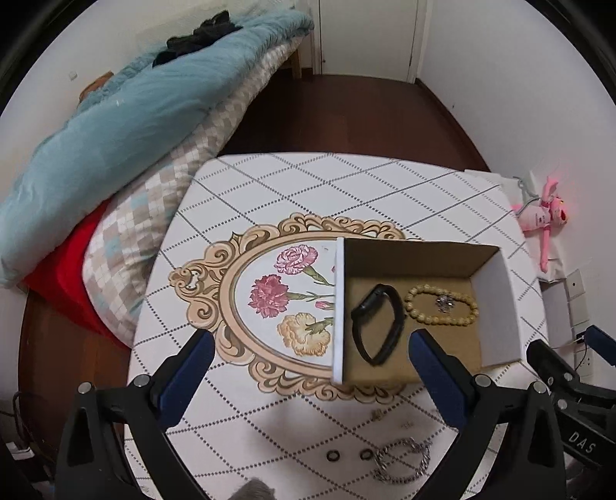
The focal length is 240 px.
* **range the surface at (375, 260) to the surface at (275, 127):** 121 cm
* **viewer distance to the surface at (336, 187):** 32 cm
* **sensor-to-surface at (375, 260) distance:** 22 cm
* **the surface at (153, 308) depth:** 24 cm
